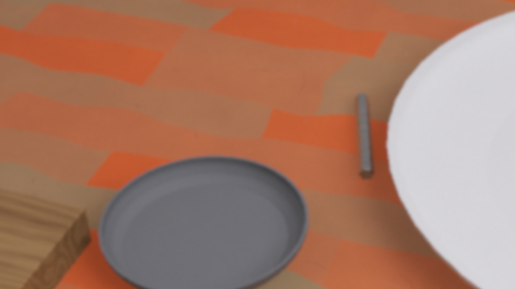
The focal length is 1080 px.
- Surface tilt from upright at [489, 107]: 77 degrees
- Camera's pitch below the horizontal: 37 degrees
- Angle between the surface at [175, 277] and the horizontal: 0 degrees
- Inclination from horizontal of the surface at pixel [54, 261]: 89 degrees
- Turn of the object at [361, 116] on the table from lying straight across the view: 88 degrees
